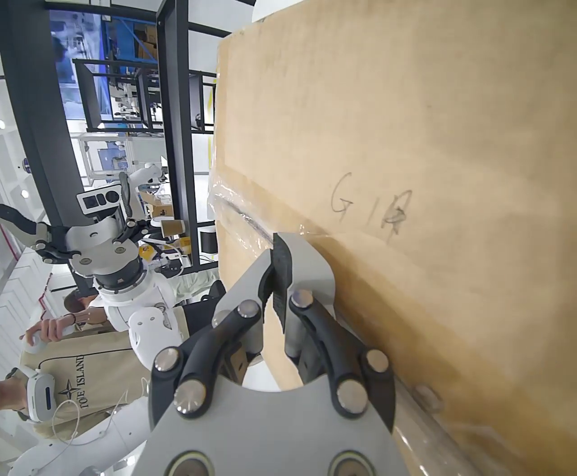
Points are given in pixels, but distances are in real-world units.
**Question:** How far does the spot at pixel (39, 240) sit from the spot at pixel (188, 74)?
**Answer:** 47.8cm

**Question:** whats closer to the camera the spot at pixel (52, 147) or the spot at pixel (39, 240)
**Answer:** The spot at pixel (39, 240)

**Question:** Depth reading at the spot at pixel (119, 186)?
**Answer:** 31.1cm

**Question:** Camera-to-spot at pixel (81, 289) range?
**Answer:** 59.2cm

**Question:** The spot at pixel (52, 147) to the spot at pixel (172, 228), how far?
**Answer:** 37.8cm

